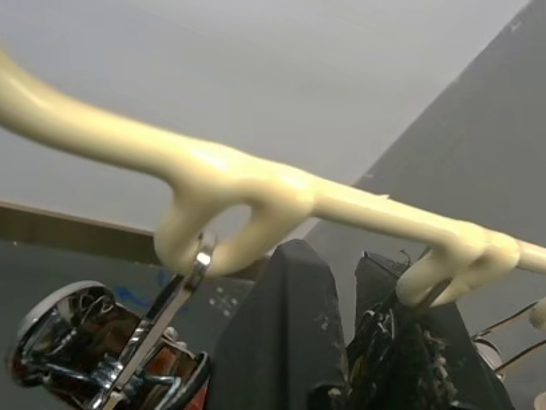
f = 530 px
distance camera to the spot at x=198, y=177: 69 millimetres
nearer item, the spot at x=78, y=152 vs the spot at x=257, y=30: the spot at x=78, y=152
farther item, the spot at x=422, y=403 vs the spot at x=264, y=73: the spot at x=264, y=73
camera depth of the spot at x=415, y=336: 72 millimetres
